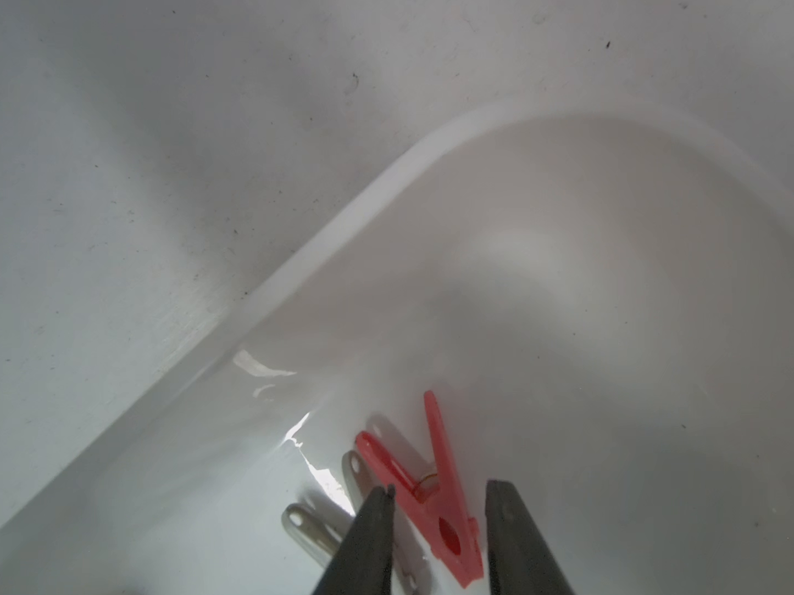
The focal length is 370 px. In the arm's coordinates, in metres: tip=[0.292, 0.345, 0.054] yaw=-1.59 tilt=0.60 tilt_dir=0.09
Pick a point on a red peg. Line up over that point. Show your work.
Red peg: at (431, 500)
Where the gripper would land: (424, 448)
Gap right in the picture ≈ 0.003 m
Gap up in the picture ≈ -0.016 m
Picture right, in the arm's axes = (cos(yaw), sin(yaw)) = (cos(-1.59), sin(-1.59)) = (-0.019, -1.000)
Picture up, in the arm's axes = (-sin(yaw), cos(yaw)) = (1.000, -0.019)
Move = gap right · picture right + gap up · picture up = 0.003 · (-0.019, -1.000) + (-0.016) · (1.000, -0.019) = (-0.016, -0.003) m
Target = tip + move = (0.292, 0.345) + (-0.016, -0.003) = (0.276, 0.342) m
Distance to move = √((-0.016)² + (-0.003)²) = 0.016 m
Lined up to begin with (within 0.02 m)? 0.016 < 0.02, so yes
